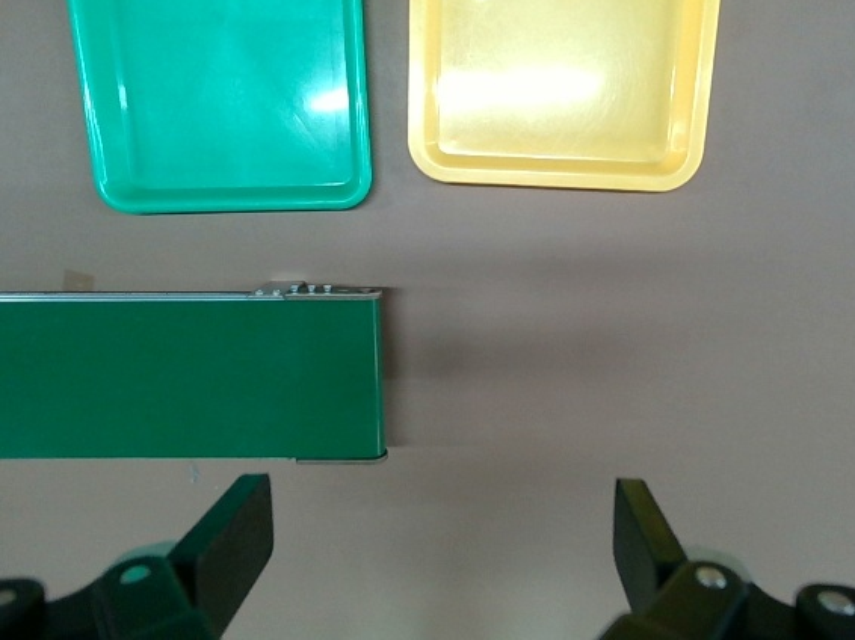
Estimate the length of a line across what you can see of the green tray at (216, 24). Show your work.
True size ≈ 24.9 cm
Opposite edges: (78, 64), (362, 59)
Apparent size = √((362 - 78)² + (64 - 59)²) = 284 px
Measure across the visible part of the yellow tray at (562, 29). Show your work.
True size ≈ 26.3 cm
Opposite edges: (411, 50), (712, 53)
Apparent size = √((712 - 411)² + (53 - 50)²) = 301 px
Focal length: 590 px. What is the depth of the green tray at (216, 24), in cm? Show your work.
Depth = focal length · true size / apparent size = 590 · 24.9 / 284 = 51.7 cm
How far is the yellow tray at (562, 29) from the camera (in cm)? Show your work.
Depth = focal length · true size / apparent size = 590 · 26.3 / 301 = 51.6 cm
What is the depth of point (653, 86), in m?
0.536
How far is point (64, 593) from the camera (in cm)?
63.5
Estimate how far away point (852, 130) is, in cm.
54.5
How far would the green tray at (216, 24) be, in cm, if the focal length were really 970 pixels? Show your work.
Depth = focal length · true size / apparent size = 970 · 24.9 / 284 = 85.0 cm
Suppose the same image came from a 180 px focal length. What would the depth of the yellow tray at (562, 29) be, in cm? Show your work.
Depth = focal length · true size / apparent size = 180 · 26.3 / 301 = 15.7 cm
